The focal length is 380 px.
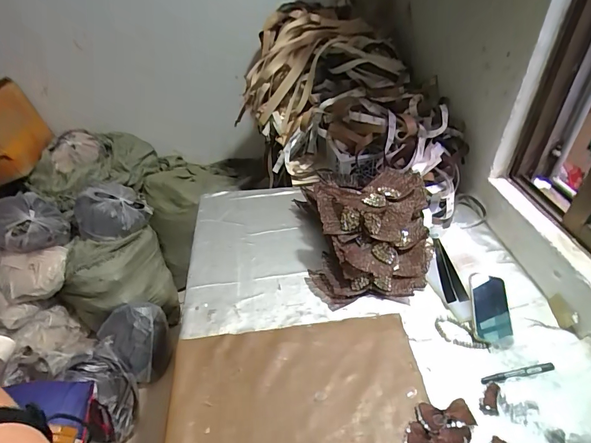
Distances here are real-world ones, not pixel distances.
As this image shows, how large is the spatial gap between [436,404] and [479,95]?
793 millimetres

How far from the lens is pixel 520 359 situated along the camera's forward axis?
703mm

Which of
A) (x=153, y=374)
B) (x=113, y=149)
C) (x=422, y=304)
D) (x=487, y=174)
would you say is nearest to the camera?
(x=422, y=304)

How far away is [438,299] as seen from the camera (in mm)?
826

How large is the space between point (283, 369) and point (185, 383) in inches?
7.09

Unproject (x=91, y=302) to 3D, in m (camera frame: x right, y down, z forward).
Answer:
(-0.791, 0.313, 1.474)

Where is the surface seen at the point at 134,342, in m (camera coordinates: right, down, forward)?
(-0.596, 0.447, 1.412)

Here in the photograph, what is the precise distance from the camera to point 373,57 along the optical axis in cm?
122.2

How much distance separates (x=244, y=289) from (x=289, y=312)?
0.12 meters

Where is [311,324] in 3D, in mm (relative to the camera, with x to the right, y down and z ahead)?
(33, 216, 795)

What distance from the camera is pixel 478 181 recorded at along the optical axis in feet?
3.56

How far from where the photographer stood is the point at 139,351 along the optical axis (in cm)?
140.0

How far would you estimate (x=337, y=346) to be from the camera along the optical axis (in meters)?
0.75

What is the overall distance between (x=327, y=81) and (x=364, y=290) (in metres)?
0.73

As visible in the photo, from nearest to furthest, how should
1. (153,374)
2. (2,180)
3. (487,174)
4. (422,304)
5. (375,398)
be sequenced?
(375,398)
(422,304)
(487,174)
(153,374)
(2,180)

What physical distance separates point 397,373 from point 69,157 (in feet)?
5.46

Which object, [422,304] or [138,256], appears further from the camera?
[138,256]

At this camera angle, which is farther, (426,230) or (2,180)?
(2,180)

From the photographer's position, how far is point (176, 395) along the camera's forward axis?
67.2 centimetres

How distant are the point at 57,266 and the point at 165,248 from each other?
1.404 feet

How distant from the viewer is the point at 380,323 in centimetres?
79.0

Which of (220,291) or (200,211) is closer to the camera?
(220,291)

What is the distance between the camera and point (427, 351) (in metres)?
0.74
